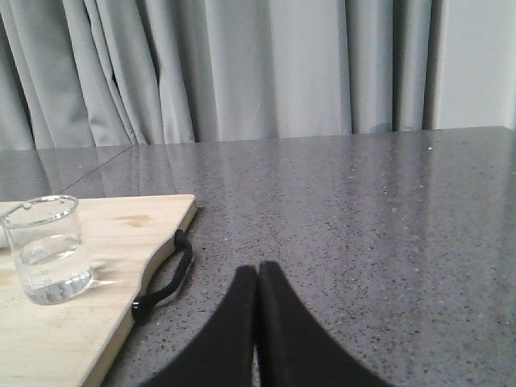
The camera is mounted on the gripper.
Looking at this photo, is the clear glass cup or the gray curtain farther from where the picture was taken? Probably the gray curtain.
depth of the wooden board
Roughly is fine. Depth: 23 cm.
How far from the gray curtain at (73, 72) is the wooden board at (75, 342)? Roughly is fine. The distance is about 66 cm.
